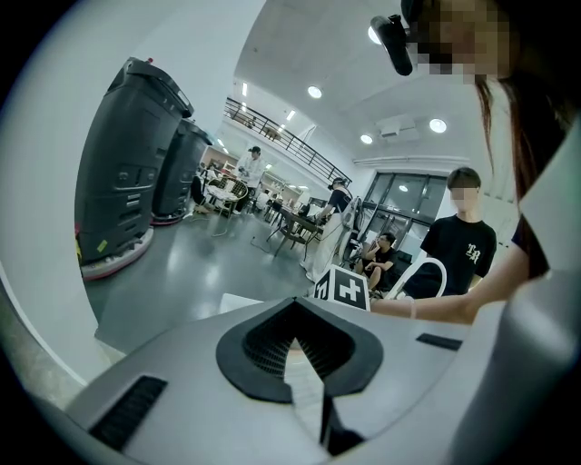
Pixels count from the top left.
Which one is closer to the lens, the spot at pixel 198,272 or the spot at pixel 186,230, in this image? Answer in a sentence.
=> Between the spot at pixel 198,272 and the spot at pixel 186,230, the one more in the foreground is the spot at pixel 198,272.
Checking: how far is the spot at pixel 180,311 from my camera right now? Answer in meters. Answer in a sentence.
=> The estimated depth of the spot at pixel 180,311 from the camera is 0.58 meters.
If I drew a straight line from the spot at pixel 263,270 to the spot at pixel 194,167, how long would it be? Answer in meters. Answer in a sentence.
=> The actual distance between the spot at pixel 263,270 and the spot at pixel 194,167 is close to 1.38 meters.
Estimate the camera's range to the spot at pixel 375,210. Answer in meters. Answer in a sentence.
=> The camera depth at the spot at pixel 375,210 is 5.29 meters.
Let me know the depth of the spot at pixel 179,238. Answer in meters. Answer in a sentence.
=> The depth of the spot at pixel 179,238 is 1.11 meters.
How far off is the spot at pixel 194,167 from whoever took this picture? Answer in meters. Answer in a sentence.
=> From where the picture was taken, the spot at pixel 194,167 is about 1.24 meters away.
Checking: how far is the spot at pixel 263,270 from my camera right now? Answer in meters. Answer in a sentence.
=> Along the camera's viewing axis, the spot at pixel 263,270 is 1.49 meters out.
